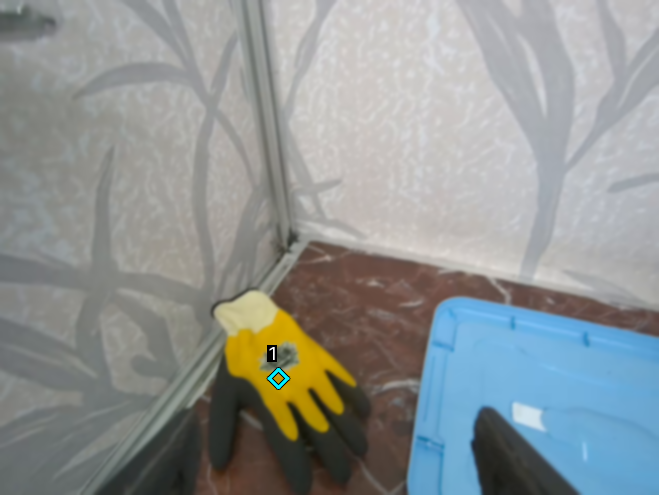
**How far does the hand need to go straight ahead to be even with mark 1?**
18.1 cm.

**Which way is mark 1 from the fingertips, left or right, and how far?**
Left by 5.5 cm.

